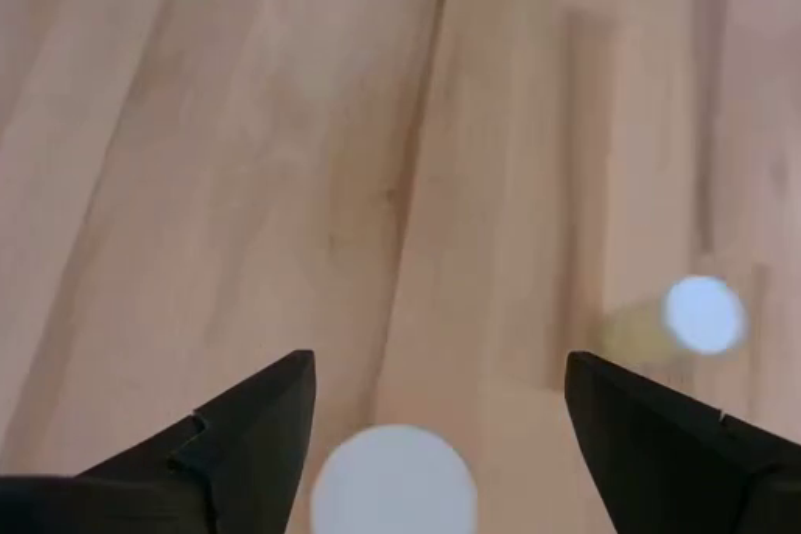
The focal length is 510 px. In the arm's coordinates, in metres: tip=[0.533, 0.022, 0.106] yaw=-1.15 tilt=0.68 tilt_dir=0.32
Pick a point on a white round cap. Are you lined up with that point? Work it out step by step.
White round cap: pixel (394, 491)
Spot straight below the gripper: (405, 409)
Gap right in the image ~ -0.008 m
Gap up in the image ~ -0.028 m
Image right, in the arm's axes = (cos(yaw), sin(yaw)) = (cos(-1.15), sin(-1.15)) = (0.408, -0.913)
Image up, in the arm's axes = (-sin(yaw), cos(yaw)) = (0.913, 0.408)
Move = gap right * image right + gap up * image up = -0.008 * (0.408, -0.913) + (-0.028) * (0.913, 0.408) = (-0.029, -0.004) m
Goal = tip + move = (0.533, 0.022) + (-0.029, -0.004) = (0.504, 0.018) m
Distance to move = sqrt((-0.029)**2 + (-0.004)**2) = 0.029 m
Lined up (within 0.02 m)? 0.029 >= 0.02, so no
